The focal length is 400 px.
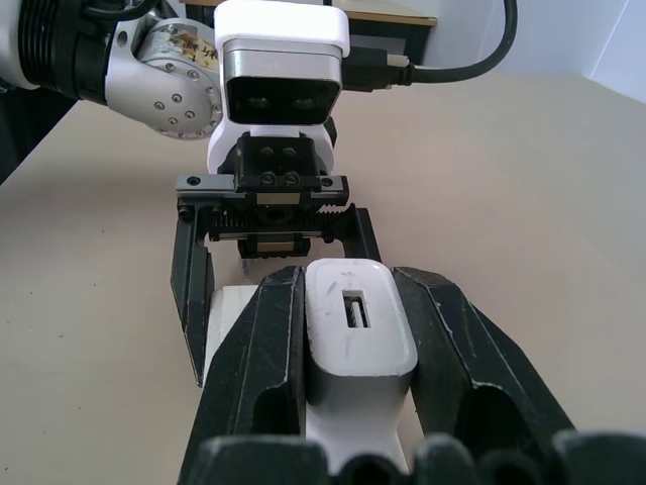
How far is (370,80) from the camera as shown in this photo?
15.9 centimetres

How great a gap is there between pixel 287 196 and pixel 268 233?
0.081 feet

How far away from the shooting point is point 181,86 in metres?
0.218

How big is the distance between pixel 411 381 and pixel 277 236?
12.3cm

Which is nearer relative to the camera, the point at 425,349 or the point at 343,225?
the point at 425,349

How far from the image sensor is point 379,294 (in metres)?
0.089

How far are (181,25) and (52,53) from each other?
6.9 cm

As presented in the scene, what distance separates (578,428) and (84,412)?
8.19 inches

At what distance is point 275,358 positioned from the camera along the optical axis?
0.063 metres

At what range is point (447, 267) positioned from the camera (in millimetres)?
250

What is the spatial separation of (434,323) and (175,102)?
205 mm

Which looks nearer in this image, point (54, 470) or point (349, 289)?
point (349, 289)

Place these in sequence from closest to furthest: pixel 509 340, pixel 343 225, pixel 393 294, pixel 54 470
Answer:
pixel 509 340 → pixel 393 294 → pixel 54 470 → pixel 343 225

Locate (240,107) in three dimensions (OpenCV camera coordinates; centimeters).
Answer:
(-3.0, -5.2, 15.3)

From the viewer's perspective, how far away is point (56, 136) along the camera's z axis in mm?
341

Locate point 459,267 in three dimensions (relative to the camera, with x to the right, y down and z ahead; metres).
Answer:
(0.090, 0.016, 0.252)

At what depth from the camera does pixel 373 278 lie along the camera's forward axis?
0.094 metres

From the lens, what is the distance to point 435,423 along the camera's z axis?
0.069 metres

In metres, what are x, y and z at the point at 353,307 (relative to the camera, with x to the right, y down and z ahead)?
(0.008, 0.014, 0.087)

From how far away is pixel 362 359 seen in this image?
2.98 inches

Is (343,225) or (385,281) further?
(343,225)

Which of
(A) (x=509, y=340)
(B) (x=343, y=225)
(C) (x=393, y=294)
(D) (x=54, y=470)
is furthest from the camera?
(B) (x=343, y=225)
